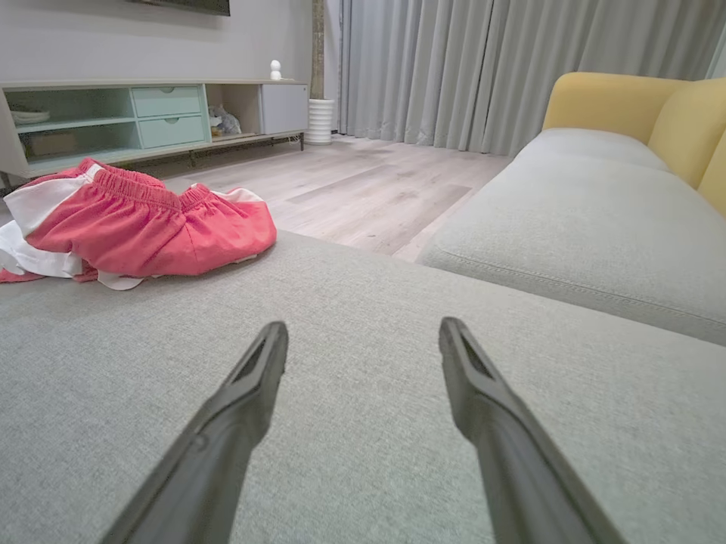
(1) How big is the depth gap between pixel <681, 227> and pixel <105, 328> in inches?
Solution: approx. 14.4 inches
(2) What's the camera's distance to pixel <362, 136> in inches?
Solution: approx. 157.9 inches
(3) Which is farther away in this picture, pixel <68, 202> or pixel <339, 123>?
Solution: pixel <339, 123>
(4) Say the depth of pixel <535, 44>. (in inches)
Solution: approx. 121.4 inches
